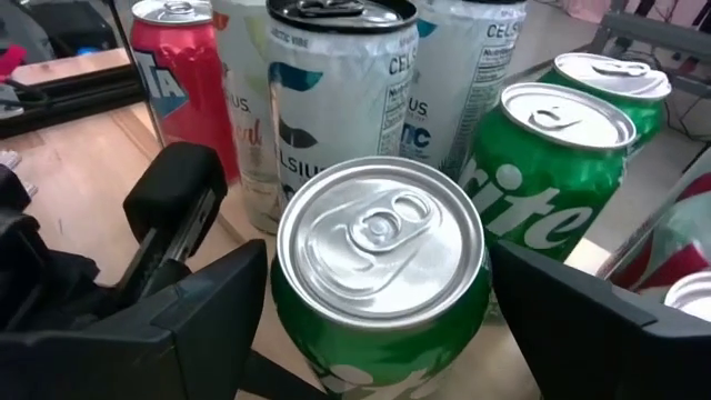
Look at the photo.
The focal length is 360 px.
With point x=292, y=329 set to zero depth, point x=608, y=75 sits at 0.089m.
